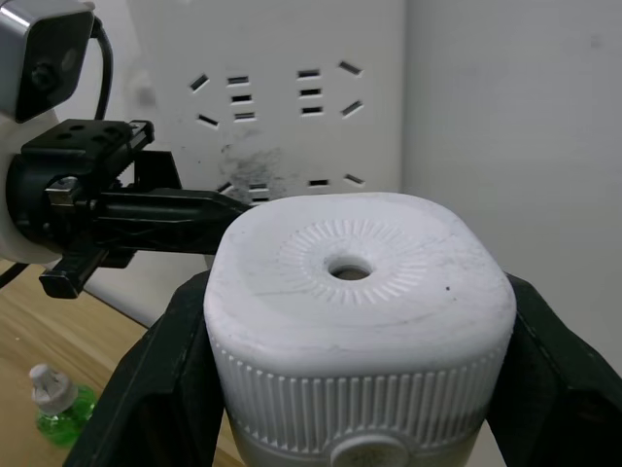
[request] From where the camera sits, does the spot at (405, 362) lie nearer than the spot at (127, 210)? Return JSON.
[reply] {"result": true}
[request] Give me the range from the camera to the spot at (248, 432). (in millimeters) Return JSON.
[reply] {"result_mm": 66}
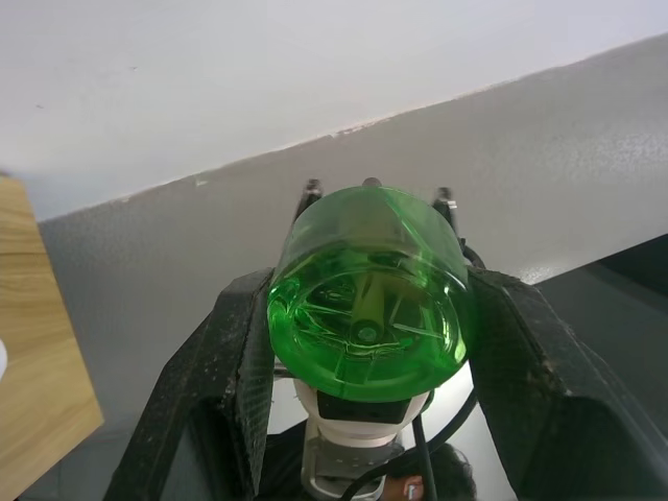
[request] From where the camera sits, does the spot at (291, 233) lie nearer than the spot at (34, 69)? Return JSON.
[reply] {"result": true}
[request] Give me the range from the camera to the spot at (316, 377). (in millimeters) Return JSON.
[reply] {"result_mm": 89}
